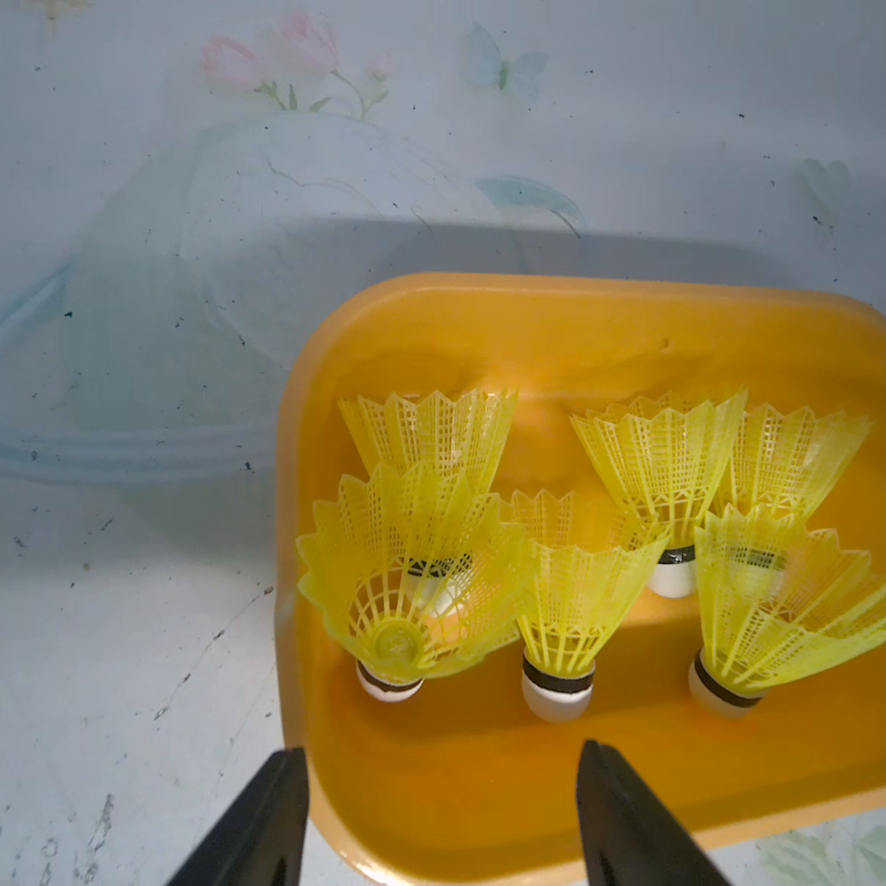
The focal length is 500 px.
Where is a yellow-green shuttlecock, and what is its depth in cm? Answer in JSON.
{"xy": [416, 582], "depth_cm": 17.0}
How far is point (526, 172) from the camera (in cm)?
24.2
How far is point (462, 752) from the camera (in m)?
0.19
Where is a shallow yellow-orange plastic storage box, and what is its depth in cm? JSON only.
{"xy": [435, 751], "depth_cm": 19.0}
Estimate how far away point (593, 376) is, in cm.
21.2
